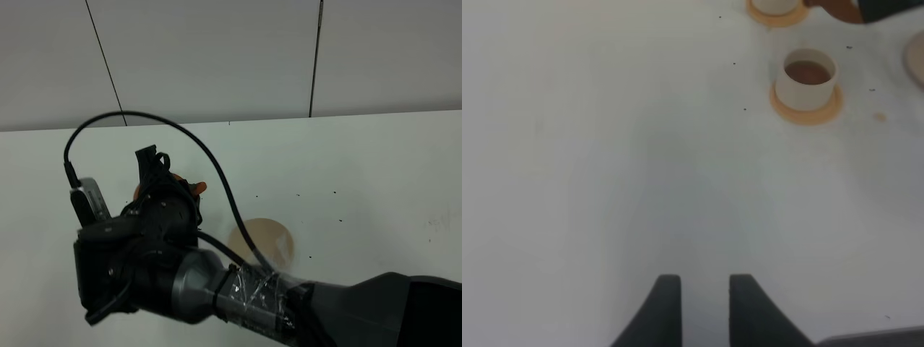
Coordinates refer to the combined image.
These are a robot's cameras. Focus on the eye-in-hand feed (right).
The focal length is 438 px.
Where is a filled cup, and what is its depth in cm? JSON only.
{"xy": [809, 76], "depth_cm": 45.1}
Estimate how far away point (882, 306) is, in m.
0.357
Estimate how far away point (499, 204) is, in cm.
43.6
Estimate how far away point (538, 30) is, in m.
0.549
